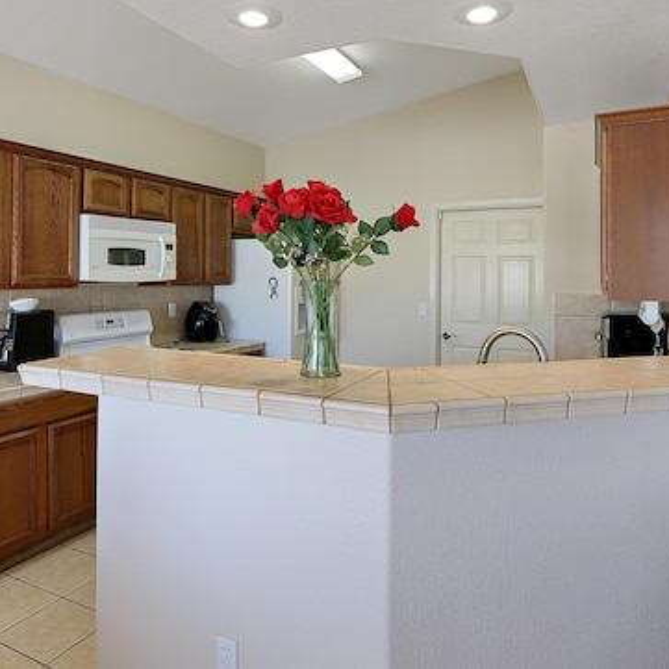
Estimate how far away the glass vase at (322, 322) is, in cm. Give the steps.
Edge pixels: (320, 278), (320, 378)
True size ≈ 24.7 cm
Apparent size = 378 - 278 = 100 px
Focal length ≈ 550 px
Distance from the camera = focal length × true size / apparent size = 550 × 24.7 / 100 = 135.8 cm
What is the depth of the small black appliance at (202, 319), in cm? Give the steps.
Edge pixels: (202, 300), (202, 343)
True size ≈ 32.6 cm
Apparent size = 343 - 300 = 43 px
Distance from the camera = focal length × true size / apparent size = 550 × 32.6 / 43 = 417.0 cm
